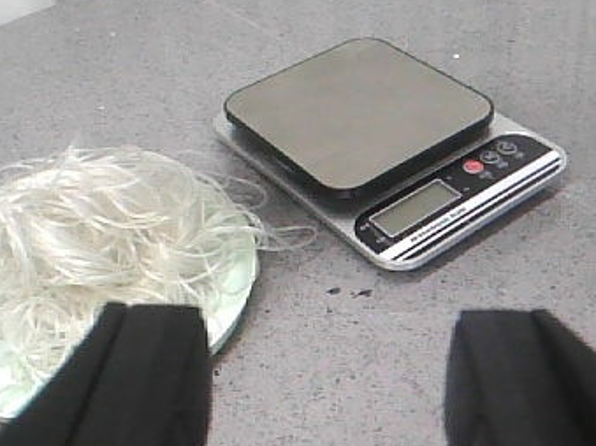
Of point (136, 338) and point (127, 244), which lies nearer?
point (136, 338)

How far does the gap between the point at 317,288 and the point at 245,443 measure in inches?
4.01

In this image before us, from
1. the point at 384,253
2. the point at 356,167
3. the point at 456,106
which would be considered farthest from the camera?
the point at 456,106

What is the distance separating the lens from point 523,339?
0.108 m

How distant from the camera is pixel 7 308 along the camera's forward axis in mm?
428

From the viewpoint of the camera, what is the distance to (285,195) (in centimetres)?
54.5

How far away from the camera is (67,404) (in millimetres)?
94

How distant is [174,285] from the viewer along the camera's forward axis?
454 mm

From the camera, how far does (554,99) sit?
1.968ft

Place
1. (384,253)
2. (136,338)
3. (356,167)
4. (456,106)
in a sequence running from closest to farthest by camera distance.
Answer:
(136,338)
(384,253)
(356,167)
(456,106)

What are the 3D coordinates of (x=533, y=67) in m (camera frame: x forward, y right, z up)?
(0.633, 0.176, 0.116)

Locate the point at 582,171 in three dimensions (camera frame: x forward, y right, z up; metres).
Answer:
(0.534, 0.179, 0.032)

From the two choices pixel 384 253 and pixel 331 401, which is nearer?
pixel 331 401

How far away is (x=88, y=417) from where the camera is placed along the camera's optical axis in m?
0.093

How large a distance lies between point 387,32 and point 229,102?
0.629 ft

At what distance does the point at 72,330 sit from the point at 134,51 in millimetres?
350

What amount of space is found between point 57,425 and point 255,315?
1.261 feet

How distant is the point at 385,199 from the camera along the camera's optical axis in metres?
0.500

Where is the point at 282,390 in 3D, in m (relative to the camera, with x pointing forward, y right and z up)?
(0.433, -0.008, -0.082)

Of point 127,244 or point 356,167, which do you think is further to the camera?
point 356,167

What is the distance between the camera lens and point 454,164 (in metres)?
0.518

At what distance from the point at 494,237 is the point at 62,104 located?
0.356 m

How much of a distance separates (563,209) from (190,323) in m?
0.435
